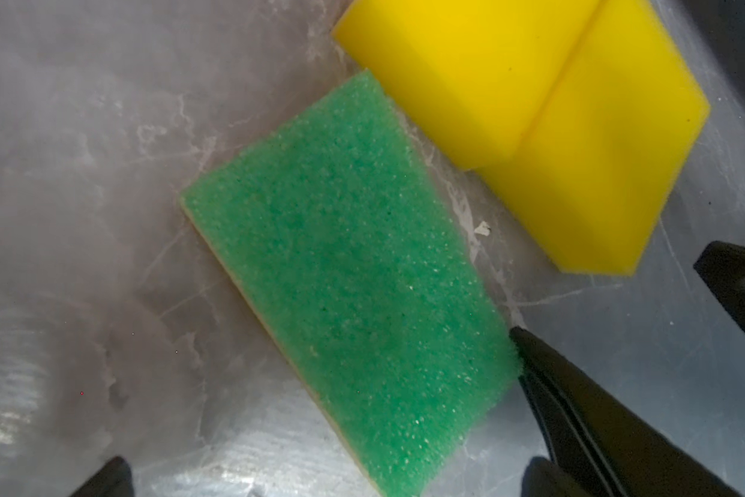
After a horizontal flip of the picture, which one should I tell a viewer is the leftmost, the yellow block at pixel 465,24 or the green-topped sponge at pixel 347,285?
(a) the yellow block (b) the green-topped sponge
a
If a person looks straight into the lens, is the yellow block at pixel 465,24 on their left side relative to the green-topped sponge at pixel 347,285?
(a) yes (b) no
a
